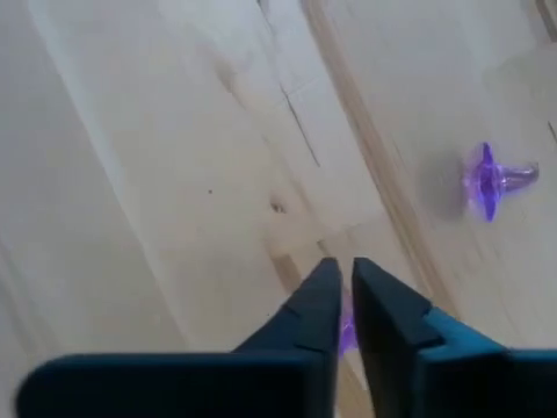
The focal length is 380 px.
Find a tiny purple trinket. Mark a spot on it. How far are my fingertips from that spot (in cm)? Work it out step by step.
Where the fingertips would meet: pixel (350, 273), depth ≈ 10.9 cm
Tiny purple trinket: pixel (493, 179), depth ≈ 12.3 cm
Forward = object depth - fingertip depth = 12.3 - 10.9 = 1.4 cm
Right of the fingertips ≈ 4.9 cm
Down from the fingertips ≈ -2.8 cm
Straight-line distance = √(forward² + right² + down²) = √(1.4² + 4.9² + (-2.8)²) = 5.8 cm
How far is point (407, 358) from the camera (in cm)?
6.2
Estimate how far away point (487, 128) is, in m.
0.122
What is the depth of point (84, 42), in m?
0.133
